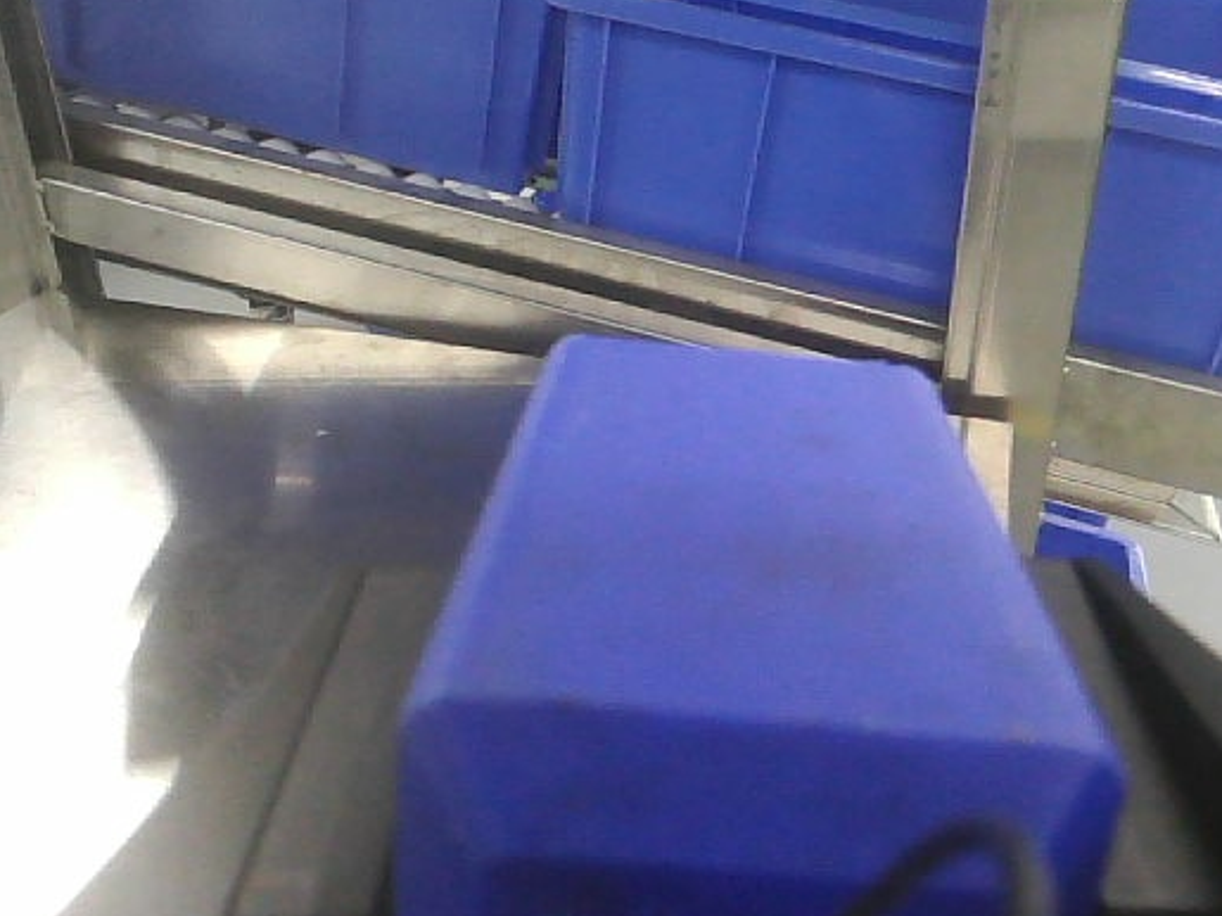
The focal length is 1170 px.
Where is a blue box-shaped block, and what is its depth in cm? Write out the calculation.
Position in the image: (743, 649)
Edges: (435, 635), (1054, 635)
Apparent span = 1054 − 435 = 619 px
Physical span ≈ 4.1 cm
Depth = focal length × physical span / apparent span = 1170 × 4.1 / 619 = 7.7 cm
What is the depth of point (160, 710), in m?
0.436
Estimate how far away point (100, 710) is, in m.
0.435
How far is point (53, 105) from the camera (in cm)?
73.6
